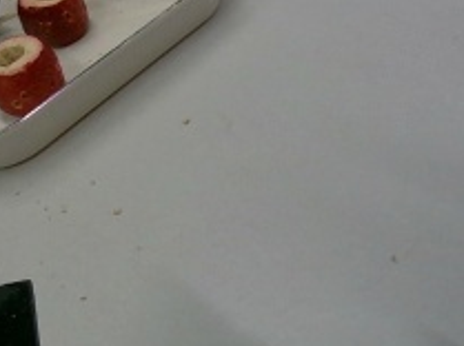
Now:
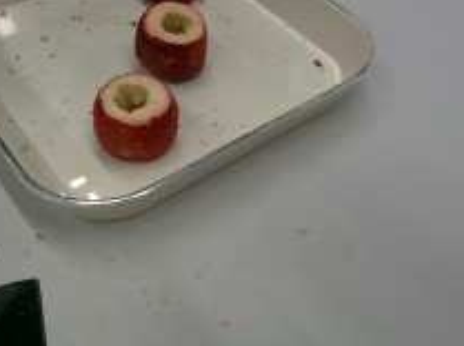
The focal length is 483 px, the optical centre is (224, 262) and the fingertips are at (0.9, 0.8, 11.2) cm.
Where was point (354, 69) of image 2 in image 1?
out of view
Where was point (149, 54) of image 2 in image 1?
[32, 25]
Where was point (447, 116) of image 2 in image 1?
out of view
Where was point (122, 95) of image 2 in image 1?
[2, 58]
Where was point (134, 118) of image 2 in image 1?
[11, 69]
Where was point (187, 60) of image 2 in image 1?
[64, 20]
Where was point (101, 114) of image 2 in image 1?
out of view
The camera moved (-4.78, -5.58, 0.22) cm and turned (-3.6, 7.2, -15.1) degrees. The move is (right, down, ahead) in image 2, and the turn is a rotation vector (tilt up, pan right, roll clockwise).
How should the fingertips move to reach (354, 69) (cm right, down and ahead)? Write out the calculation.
Match in image 1: out of view, so can't triangulate
Estimated depth: about 20.0 cm
Right of the camera = (x - centre x) * depth / focal length = (354 - 224) * 20.0 / 483 = 5.4 cm
Down from the camera = (y - centre y) * depth / focal length = (69 - 262) * 20.0 / 483 = -8.0 cm
Offset = (right, down, depth) - fingertips = (5.4, -8.0, 20.0) - (0.9, 0.8, 11.2) = (4.5, -8.8, 8.8) cm
If I closed now, would that point be between the fingertips? no
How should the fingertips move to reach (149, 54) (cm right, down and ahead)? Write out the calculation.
Match in image 1: (32, 25)
Lens distortion: small
Without the rotation = (32, 25) rotated by (3.6, -7.2, 15.1) degrees = (30, -82)
Disparity in y = -82 - 54 = -136 px
Pixels from centre = -82 - 262 = -344 px
Depth = (focal length * move down - pixels from centre * move ahead) / disparity = (483 * (-5.58) - (-344) * 0.22) / (-136) = (-2695.14 - (-75.68)) / (-136) = -2619.46 / (-136) = 19.3 cm
Right of the camera = (x - centre x) * depth / focal length = (149 - 224) * 19.3 / 483 = -3.0 cm
Down from the camera = (y - centre y) * depth / focal length = (54 - 262) * 19.3 / 483 = -8.3 cm
Offset = (right, down, depth) - fingertips = (-3.0, -8.3, 19.3) - (0.9, 0.8, 11.2) = (-3.9, -9.1, 8.1) cm
If I closed now, would that point be between the fingertips? no
